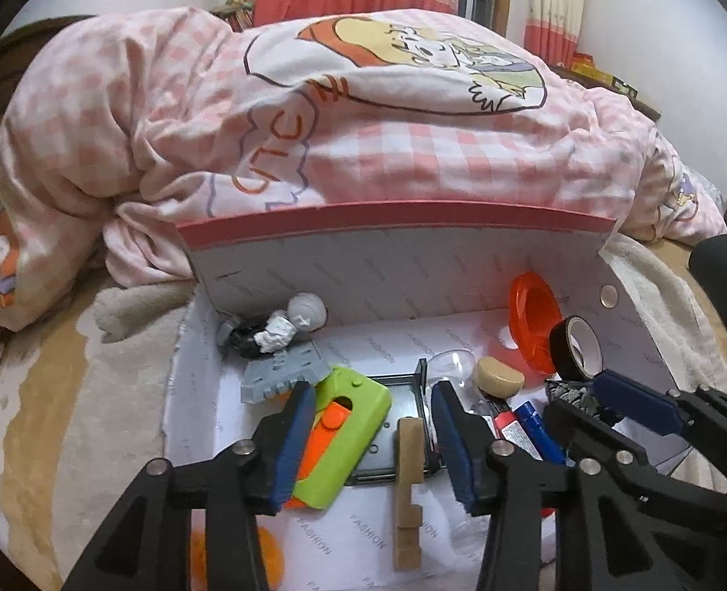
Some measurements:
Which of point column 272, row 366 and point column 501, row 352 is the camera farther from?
Point column 501, row 352.
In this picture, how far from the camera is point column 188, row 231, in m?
0.129 meters.
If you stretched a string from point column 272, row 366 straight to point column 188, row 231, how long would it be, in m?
0.082 meters.
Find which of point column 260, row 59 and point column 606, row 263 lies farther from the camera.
Point column 260, row 59.
